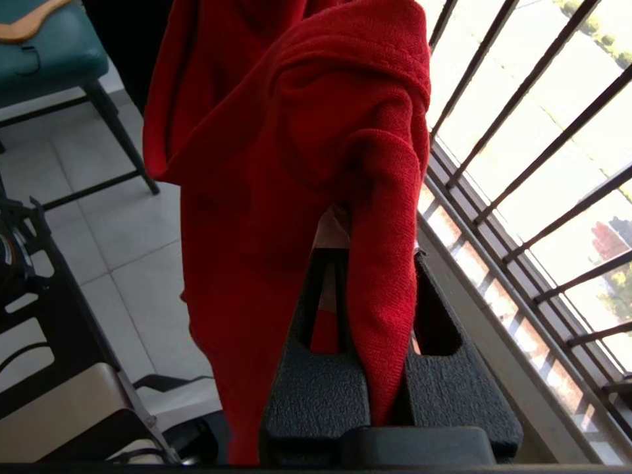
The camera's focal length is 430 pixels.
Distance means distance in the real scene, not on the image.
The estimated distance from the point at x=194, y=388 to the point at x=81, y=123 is 106 cm.
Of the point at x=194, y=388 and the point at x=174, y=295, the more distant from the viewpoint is the point at x=174, y=295.
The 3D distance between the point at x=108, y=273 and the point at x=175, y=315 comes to 26 cm.
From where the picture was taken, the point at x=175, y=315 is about 129 cm away.
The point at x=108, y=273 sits 134 cm from the camera.
